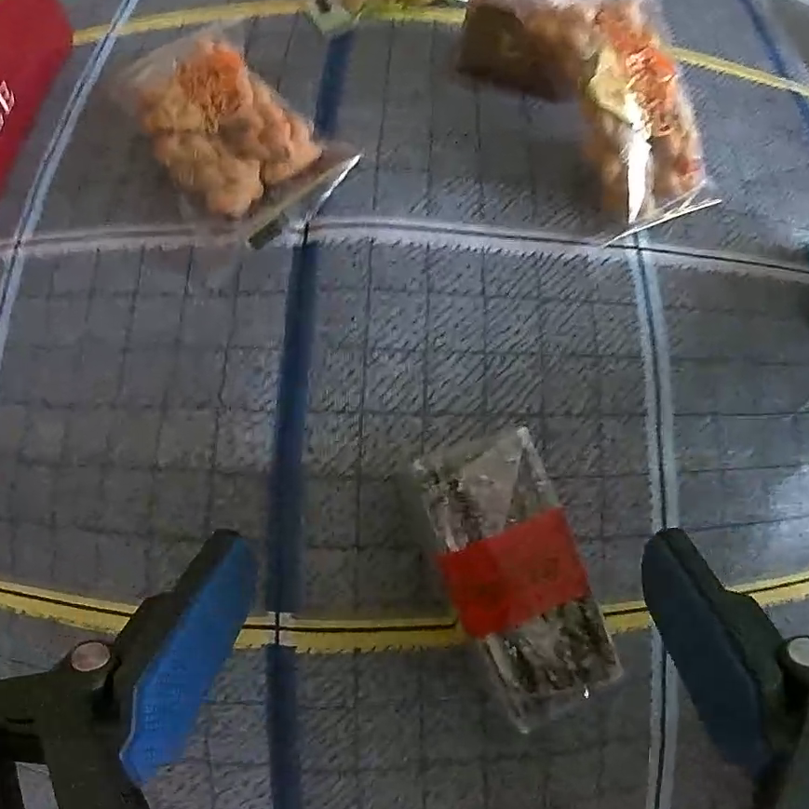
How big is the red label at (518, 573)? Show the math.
Real size ≈ 2.7 cm
Endpoints: (452, 602), (577, 549)
Apparent size = √((577 − 452)² + (602 − 549)²) = 136 px
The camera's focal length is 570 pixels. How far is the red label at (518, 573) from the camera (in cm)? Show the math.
Depth = focal length × real size ÷ apparent size = 570 × 2.7 ÷ 136 = 11.3 cm
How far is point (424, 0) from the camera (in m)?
0.19
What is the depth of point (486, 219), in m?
0.17
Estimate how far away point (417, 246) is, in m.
0.16
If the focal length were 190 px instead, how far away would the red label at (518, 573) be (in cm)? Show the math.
Depth = focal length × real size ÷ apparent size = 190 × 2.7 ÷ 136 = 3.8 cm
